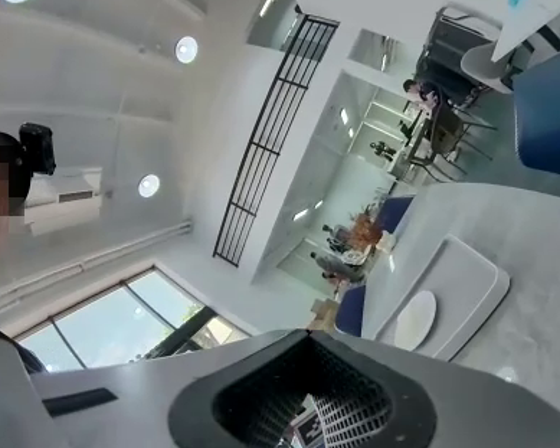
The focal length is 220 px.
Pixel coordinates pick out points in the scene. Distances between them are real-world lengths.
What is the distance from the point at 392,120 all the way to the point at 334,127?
256.7cm

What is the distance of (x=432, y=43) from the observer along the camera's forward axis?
5.931 feet

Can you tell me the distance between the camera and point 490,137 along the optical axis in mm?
1596

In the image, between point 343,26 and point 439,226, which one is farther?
point 343,26

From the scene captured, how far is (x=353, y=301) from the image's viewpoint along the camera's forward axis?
105.0 cm

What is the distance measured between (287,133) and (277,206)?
1.535m

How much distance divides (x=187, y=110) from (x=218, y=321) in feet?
15.681

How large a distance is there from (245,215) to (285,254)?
230.0 centimetres

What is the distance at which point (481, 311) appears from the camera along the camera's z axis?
0.238 m

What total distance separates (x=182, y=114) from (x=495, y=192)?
230.32 inches

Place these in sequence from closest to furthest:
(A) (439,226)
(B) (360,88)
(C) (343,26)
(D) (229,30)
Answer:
1. (A) (439,226)
2. (C) (343,26)
3. (D) (229,30)
4. (B) (360,88)

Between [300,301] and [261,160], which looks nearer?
[261,160]

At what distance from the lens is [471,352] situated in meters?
0.232

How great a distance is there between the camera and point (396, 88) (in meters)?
3.182

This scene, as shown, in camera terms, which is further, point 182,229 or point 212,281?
point 182,229

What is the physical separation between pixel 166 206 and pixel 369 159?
20.238ft

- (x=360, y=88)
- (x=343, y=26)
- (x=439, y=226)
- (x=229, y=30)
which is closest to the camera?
(x=439, y=226)

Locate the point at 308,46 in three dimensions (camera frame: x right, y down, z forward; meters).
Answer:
(0.480, -3.551, 3.638)

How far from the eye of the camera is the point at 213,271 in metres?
5.069

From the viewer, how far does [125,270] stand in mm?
4037

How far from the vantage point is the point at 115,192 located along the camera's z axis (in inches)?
164.09

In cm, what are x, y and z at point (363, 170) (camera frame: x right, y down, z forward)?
(266.7, -173.9, 658.0)

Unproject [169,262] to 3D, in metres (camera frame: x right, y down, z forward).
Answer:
(-2.515, 0.866, 4.712)
